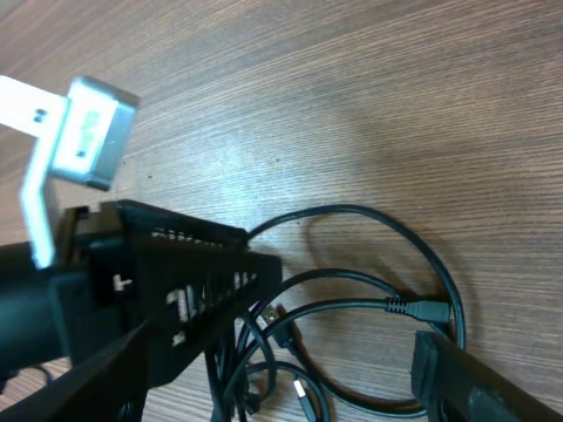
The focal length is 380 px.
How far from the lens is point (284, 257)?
11.59 inches

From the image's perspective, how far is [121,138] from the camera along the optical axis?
15.6cm

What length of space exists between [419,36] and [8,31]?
2.094 ft

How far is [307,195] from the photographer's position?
0.287m

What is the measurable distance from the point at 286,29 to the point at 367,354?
0.836ft

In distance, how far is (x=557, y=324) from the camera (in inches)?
7.84

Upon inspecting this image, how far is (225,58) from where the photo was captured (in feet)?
1.119

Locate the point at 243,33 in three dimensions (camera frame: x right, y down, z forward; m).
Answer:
(-0.033, -0.155, 0.331)

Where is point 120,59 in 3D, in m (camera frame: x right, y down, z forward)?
(-0.181, -0.171, 0.428)

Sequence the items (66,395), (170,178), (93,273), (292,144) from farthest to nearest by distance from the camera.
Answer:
1. (170,178)
2. (292,144)
3. (93,273)
4. (66,395)

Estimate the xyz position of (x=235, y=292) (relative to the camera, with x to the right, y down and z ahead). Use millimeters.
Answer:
(-23, 41, 192)

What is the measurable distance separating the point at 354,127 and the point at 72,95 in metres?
0.181

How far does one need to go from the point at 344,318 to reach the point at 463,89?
0.552 feet

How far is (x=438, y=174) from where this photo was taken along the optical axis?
0.237 m

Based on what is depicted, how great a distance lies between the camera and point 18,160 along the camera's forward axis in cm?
54.6

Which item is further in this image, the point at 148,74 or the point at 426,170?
the point at 148,74

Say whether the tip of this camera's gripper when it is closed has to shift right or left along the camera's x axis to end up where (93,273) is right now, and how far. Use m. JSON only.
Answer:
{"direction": "left", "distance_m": 0.072}

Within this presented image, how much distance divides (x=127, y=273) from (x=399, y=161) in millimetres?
179

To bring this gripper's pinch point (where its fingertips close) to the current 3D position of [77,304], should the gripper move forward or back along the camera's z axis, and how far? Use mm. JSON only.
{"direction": "forward", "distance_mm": 43}

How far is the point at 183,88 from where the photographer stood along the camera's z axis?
14.50 inches

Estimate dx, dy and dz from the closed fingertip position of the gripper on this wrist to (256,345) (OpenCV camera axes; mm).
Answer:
(-18, 55, 160)

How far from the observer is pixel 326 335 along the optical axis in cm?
27.1

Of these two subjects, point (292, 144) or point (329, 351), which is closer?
point (329, 351)

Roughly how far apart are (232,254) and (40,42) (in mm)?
535

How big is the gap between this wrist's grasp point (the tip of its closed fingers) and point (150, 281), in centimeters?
7.9

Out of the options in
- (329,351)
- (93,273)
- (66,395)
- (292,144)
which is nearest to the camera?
(66,395)
